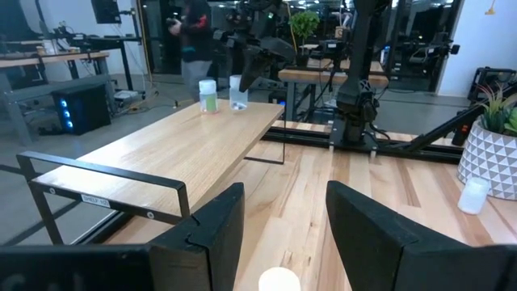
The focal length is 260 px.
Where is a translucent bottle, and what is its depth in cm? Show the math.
Pixel: (237, 96)
Endpoints: (238, 75), (238, 110)
Size in pixels = 110 - 75 = 35 px
True size ~ 6.5 cm
Distance from the camera = focal length * true size / size in pixels = 260 * 6.5 / 35 = 48.3 cm
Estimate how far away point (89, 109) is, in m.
3.035
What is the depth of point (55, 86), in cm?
299.6
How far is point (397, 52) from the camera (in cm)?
220.8
